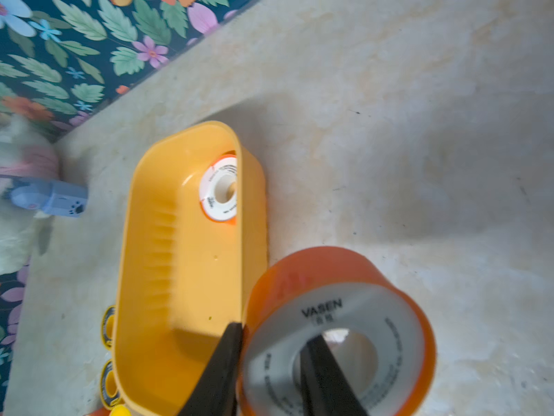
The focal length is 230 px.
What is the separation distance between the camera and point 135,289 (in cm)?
25.8

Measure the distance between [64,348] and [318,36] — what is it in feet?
1.97

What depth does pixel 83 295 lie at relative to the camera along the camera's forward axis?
1.284 ft

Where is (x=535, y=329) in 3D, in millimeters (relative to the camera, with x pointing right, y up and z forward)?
(158, -70, 155)

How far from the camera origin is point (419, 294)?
18.3 centimetres

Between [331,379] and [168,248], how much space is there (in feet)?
0.90

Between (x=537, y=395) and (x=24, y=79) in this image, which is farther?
(x=24, y=79)

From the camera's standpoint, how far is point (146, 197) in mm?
279

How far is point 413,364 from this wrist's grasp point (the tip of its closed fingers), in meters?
0.05

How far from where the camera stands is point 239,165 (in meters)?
0.20

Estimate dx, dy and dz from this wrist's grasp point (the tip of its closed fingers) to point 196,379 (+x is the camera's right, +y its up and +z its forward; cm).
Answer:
(-7.8, -11.7, 14.4)

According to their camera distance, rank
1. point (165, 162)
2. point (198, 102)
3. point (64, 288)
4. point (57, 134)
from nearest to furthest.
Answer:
point (165, 162) → point (198, 102) → point (64, 288) → point (57, 134)

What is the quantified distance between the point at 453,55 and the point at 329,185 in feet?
0.46

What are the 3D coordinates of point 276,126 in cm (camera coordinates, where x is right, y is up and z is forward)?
(-0.1, 8.8, 26.6)

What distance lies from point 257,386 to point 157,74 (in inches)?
18.92

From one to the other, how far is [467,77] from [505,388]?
0.673ft

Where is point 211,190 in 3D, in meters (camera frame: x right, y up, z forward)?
(-0.075, 0.019, 0.261)

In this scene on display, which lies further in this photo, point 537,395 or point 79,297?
point 79,297

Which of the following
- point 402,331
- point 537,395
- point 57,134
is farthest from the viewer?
point 57,134

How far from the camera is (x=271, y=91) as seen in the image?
27.8cm

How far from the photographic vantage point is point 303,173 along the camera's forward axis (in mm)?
241

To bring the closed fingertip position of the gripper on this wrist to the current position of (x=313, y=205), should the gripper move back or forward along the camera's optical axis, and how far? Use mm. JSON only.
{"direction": "forward", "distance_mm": 135}

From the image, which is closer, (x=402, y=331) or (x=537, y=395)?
(x=402, y=331)

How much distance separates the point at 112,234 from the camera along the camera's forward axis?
38.3 cm

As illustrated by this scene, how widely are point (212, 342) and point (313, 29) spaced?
34.6 cm

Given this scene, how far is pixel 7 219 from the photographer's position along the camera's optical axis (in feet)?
1.19

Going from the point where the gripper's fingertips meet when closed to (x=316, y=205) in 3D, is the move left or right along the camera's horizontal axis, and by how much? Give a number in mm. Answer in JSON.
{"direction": "right", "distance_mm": 44}
